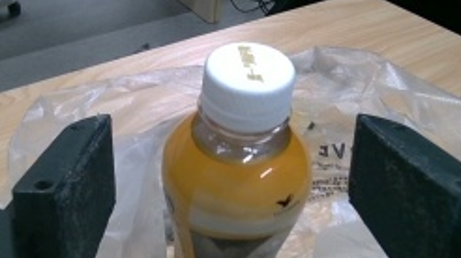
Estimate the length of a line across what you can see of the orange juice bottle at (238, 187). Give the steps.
Actual size ≈ 5.3 cm
Opposite edges: (164, 192), (310, 183)
Size in the image = √((310 - 164)² + (192 - 183)²) = 146 px
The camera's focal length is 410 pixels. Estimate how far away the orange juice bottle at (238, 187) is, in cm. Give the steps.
Depth = focal length × actual size / size in the image = 410 × 5.3 / 146 = 14.9 cm
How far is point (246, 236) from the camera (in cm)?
14.5
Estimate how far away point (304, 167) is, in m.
0.146
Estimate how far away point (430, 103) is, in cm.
27.3
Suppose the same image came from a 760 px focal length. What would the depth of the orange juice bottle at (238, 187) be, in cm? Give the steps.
Depth = focal length × actual size / size in the image = 760 × 5.3 / 146 = 27.6 cm
